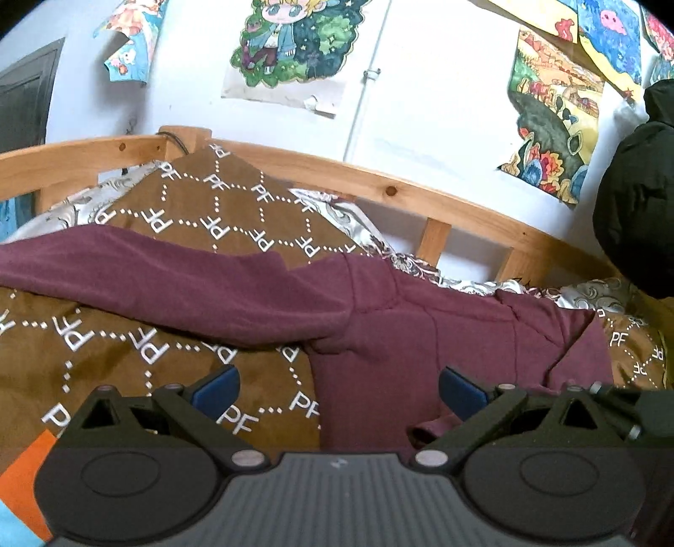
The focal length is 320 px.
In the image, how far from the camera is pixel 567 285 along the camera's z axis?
1.900ft

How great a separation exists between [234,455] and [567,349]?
488 mm

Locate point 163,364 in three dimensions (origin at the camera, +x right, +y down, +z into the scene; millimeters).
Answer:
(-148, 61, 229)

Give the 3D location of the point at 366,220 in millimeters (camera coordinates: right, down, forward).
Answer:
(49, -134, 574)

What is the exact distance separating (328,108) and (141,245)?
46.2 cm

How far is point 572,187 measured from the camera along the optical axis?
551mm

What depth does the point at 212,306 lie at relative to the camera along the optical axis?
27.7 centimetres

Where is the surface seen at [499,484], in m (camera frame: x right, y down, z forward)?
(0.031, 0.037, 0.046)

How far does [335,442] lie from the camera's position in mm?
251

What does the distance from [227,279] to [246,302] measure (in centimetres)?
3.5

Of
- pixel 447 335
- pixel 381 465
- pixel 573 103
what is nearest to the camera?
pixel 381 465

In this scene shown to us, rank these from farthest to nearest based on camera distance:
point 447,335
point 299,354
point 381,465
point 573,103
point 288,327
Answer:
point 573,103 → point 447,335 → point 299,354 → point 288,327 → point 381,465

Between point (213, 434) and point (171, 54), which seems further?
point (171, 54)

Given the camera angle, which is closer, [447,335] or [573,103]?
[447,335]

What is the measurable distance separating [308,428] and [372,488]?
0.23 m

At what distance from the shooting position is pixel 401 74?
0.51 meters

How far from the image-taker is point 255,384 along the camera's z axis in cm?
27.6

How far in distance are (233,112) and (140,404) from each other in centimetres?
65.4

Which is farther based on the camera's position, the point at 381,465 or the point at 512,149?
the point at 512,149

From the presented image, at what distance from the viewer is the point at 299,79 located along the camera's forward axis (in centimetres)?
52.2

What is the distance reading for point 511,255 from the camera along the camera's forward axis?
0.57 m

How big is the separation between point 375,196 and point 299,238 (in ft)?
0.64

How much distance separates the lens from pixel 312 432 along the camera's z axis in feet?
0.85
